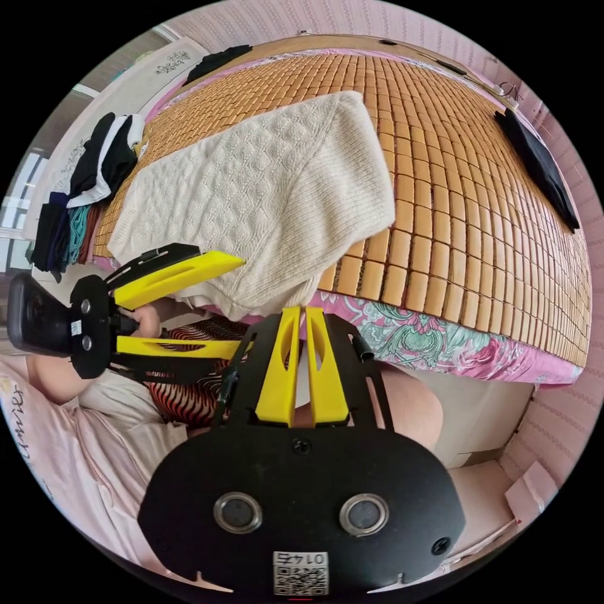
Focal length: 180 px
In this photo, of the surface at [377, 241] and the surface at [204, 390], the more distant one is the surface at [204, 390].
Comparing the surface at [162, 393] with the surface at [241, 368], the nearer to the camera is the surface at [241, 368].
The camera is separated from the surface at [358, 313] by 8 in.
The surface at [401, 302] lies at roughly 7 in from the camera.
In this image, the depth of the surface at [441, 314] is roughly 7 in.
